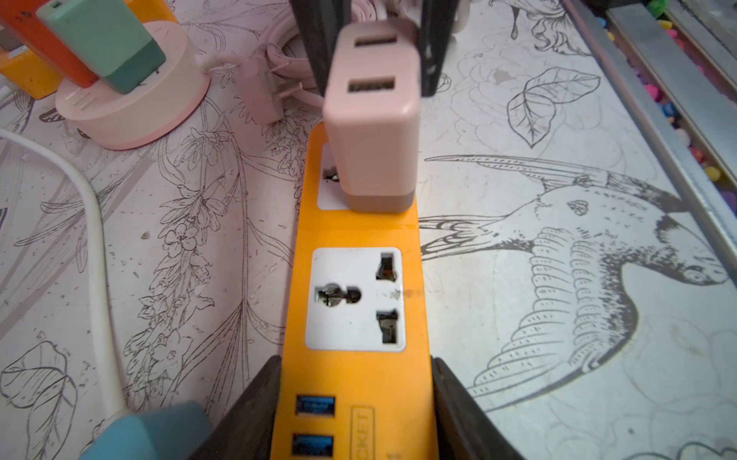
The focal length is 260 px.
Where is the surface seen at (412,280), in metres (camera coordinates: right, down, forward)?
(0.019, 0.018, 0.090)

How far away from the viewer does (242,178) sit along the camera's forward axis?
16.5 cm

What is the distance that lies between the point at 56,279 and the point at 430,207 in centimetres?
22.2

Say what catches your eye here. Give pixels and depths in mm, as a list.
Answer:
- loose pink plug (260, 91): 158 mm
- green adapter (104, 43): 144 mm
- socket (359, 234): 98 mm

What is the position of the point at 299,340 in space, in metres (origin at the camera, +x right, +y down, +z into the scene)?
(-0.019, 0.036, 0.086)

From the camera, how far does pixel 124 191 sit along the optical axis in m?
0.176

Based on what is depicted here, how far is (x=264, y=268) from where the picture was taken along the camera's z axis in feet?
0.448

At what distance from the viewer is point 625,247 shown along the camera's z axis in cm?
11.4

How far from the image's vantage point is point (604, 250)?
0.377 ft

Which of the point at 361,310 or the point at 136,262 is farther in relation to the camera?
the point at 136,262

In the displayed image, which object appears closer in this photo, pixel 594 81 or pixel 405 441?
pixel 405 441

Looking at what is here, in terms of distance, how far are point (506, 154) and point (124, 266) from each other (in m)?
0.226

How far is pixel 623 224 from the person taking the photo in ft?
0.388

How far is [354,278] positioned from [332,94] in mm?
55

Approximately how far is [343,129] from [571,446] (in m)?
0.126

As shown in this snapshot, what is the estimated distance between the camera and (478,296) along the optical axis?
0.376ft

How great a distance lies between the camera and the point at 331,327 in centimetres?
8.6

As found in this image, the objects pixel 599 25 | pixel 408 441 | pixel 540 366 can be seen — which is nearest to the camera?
pixel 408 441
